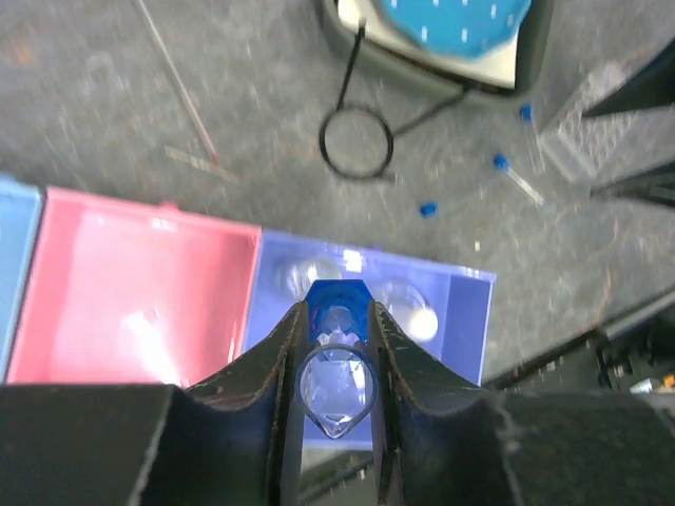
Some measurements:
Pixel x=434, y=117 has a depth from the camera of 46.4cm.
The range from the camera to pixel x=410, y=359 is 8.9cm.
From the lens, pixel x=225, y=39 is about 39.7cm away.
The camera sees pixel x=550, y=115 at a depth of 51.8cm.
